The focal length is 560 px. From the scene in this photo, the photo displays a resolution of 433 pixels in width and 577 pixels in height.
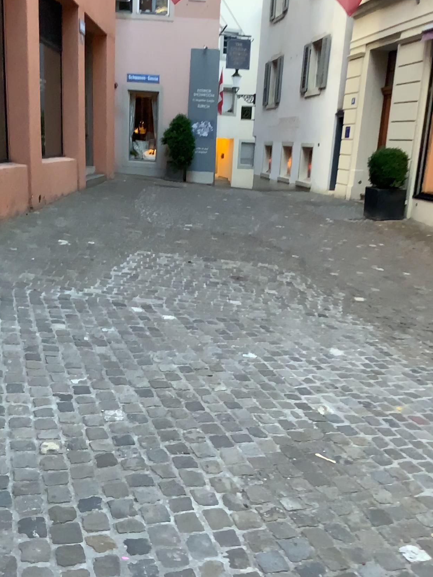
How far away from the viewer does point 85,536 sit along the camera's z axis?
67.9 inches

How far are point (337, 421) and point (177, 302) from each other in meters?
1.89

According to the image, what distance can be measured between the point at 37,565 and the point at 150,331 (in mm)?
2135

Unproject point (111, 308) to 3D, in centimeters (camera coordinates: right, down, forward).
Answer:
(-75, 14, 400)

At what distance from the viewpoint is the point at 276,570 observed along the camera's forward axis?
1720 mm

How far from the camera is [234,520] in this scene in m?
1.93

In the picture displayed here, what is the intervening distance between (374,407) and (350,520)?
1094 millimetres

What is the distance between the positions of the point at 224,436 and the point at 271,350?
1.26m

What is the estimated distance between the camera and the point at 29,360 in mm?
2911

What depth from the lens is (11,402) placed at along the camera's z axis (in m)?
2.45

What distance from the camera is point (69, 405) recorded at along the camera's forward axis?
252cm

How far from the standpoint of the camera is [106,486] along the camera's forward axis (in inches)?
78.2

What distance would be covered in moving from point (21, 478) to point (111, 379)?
0.94 m

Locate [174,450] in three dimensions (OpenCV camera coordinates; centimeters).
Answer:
(-17, 67, 231)

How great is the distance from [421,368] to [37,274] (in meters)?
3.01

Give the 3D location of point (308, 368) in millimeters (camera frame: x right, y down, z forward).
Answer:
(569, 497, 3471)

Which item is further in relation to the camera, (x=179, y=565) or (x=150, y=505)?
(x=150, y=505)

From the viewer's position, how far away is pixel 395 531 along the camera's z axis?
201 cm

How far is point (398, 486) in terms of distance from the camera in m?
2.30
